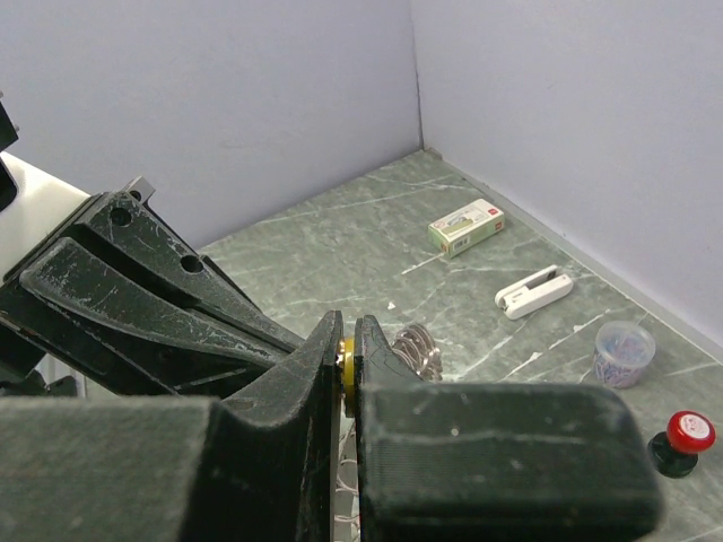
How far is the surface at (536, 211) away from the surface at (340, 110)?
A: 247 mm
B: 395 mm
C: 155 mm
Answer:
B
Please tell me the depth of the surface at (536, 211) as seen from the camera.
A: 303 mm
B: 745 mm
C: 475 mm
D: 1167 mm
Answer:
B
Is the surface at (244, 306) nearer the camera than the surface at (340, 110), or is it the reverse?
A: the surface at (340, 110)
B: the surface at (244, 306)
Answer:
B
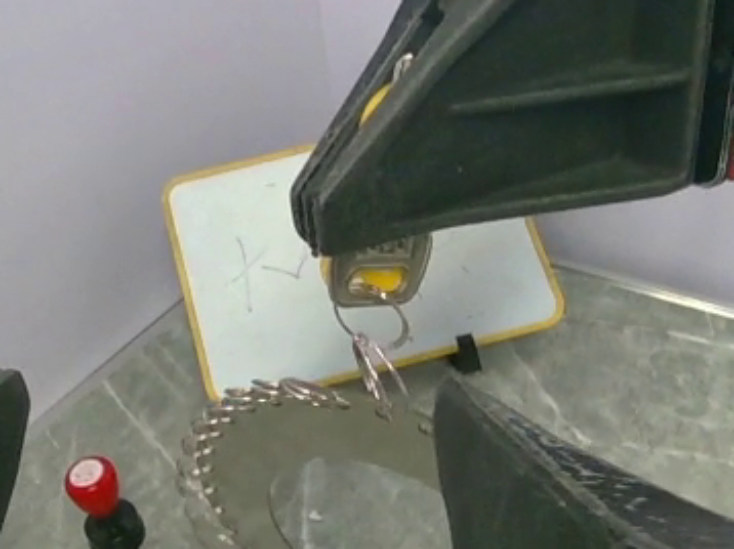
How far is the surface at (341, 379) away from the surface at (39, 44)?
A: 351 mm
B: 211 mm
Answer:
A
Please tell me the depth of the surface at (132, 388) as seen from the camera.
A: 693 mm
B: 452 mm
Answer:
A
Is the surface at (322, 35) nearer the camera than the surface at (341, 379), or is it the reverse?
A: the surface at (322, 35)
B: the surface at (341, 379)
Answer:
B
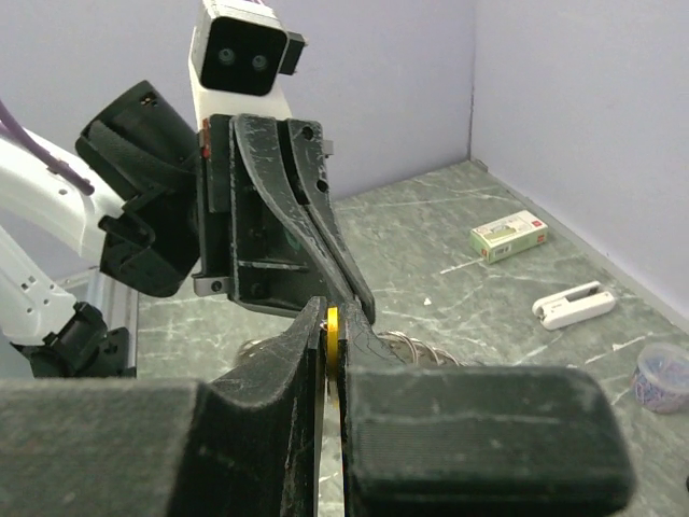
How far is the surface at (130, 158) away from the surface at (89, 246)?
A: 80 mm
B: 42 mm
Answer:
A
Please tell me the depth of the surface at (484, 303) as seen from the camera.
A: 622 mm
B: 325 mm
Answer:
A
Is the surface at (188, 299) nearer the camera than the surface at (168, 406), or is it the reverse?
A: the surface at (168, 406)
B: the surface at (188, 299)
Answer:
A
